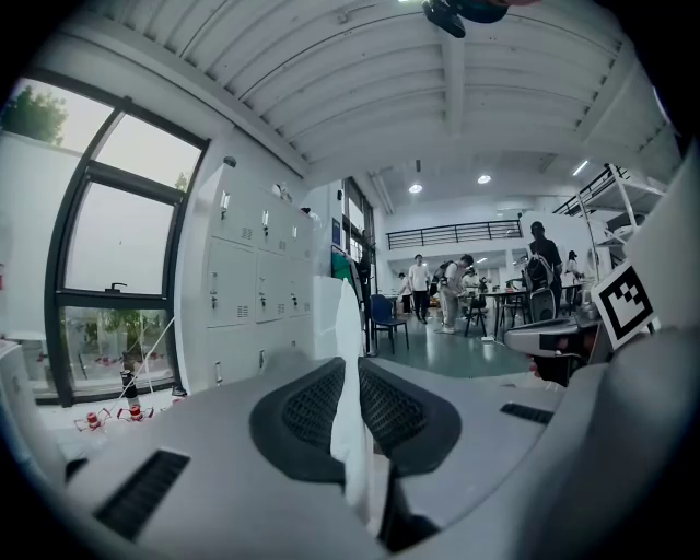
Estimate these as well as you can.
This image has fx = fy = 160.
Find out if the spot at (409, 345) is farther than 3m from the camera No
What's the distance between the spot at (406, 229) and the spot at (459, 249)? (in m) 2.16
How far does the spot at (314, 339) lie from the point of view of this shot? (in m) 1.42
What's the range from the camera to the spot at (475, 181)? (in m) 4.44
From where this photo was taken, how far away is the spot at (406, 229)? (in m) 6.11
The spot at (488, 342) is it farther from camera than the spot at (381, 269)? No
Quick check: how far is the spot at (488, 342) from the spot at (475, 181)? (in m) 5.51
